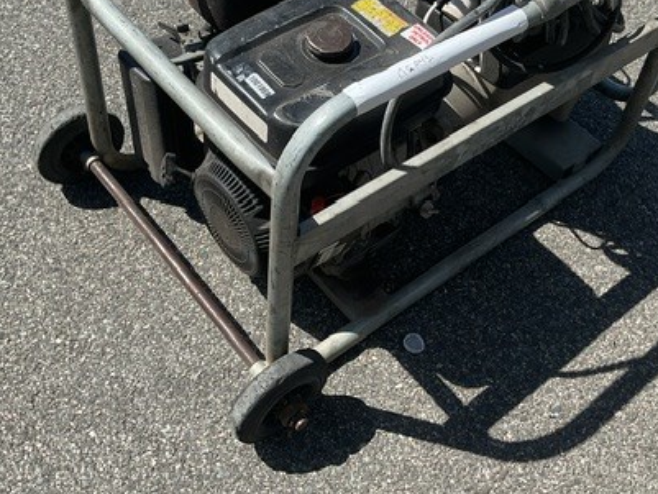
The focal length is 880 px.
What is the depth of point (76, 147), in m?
1.59
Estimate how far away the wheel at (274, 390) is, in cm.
131.0
